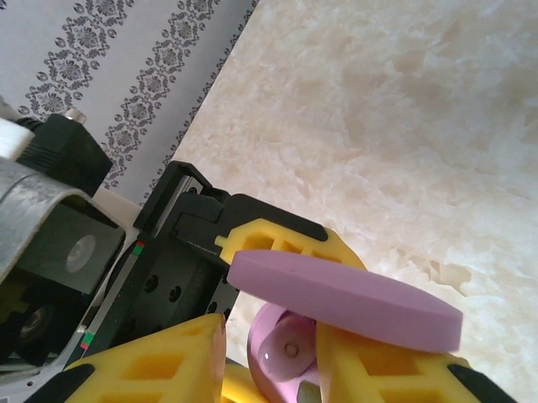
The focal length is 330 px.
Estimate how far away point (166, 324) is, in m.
0.132
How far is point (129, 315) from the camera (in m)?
0.115
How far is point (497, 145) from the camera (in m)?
0.349
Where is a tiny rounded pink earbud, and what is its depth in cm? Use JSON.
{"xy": [287, 356], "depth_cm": 10.0}
